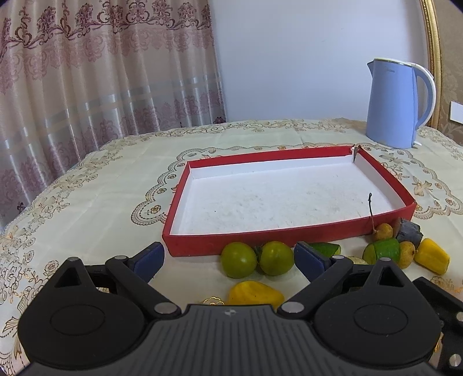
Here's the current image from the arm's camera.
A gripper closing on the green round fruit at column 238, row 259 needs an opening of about 32 millimeters.
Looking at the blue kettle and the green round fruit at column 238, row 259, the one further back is the blue kettle.
